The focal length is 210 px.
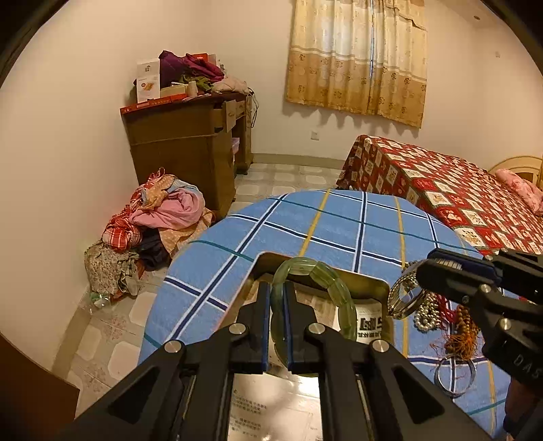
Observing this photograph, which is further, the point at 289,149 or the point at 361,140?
the point at 289,149

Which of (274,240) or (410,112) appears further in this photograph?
(410,112)

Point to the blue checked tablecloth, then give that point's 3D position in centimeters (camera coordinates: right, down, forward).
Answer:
(305,224), at (5.2, -1.6, 33.9)

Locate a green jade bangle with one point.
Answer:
[326, 282]

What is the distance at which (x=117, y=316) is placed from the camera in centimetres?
74.7

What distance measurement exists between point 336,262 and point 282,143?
205.4 cm

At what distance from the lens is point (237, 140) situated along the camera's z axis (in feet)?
5.044

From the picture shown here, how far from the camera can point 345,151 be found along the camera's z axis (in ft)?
6.764

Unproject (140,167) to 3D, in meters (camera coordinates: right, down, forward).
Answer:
(-0.833, -0.415, 1.069)

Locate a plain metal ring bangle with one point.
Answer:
(454,376)

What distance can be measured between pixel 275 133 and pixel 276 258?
2085 millimetres

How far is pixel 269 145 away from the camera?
209.7 centimetres

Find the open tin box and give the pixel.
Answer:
(370, 283)

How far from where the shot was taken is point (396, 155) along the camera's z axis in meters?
0.817

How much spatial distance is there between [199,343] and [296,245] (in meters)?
0.239

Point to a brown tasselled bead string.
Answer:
(462, 332)

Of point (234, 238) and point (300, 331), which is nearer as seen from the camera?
point (300, 331)

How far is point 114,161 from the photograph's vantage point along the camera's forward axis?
86.6cm

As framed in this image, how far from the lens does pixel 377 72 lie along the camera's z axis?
1.390 meters

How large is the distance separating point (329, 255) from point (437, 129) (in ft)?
8.415

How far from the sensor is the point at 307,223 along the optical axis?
341 millimetres

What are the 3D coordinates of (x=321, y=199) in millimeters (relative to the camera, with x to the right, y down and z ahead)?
(93, -67, 399)
